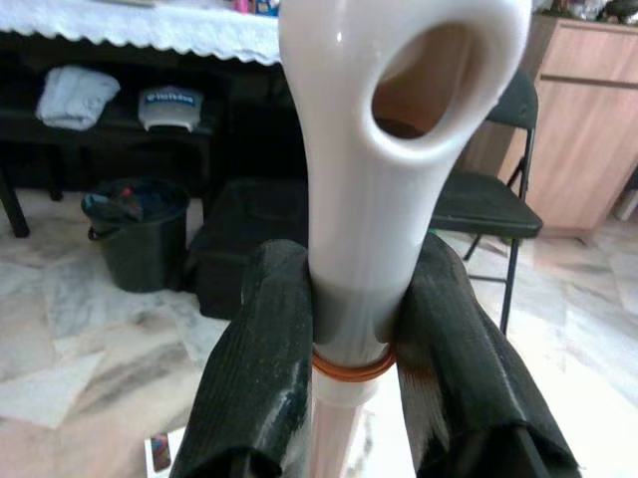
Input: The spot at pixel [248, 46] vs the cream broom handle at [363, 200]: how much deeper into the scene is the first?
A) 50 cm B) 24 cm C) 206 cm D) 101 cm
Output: D)
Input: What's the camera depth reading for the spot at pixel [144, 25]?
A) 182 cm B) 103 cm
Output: B)
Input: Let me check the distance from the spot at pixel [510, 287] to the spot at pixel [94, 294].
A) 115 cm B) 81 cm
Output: A)
